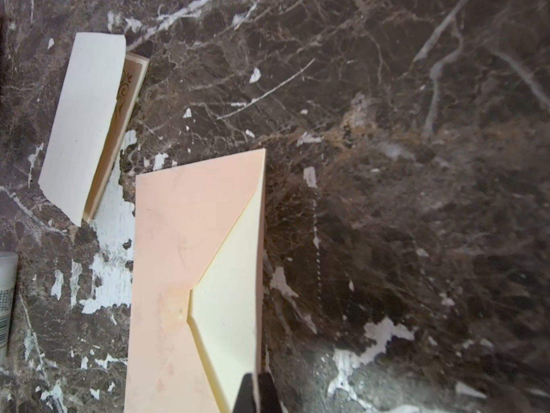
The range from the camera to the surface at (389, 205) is 134 millimetres.
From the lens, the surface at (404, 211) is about 131 millimetres away.
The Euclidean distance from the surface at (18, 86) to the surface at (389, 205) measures 365 millimetres.
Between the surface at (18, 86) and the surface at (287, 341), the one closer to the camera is the surface at (287, 341).
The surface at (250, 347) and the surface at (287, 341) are 24 millimetres apart.
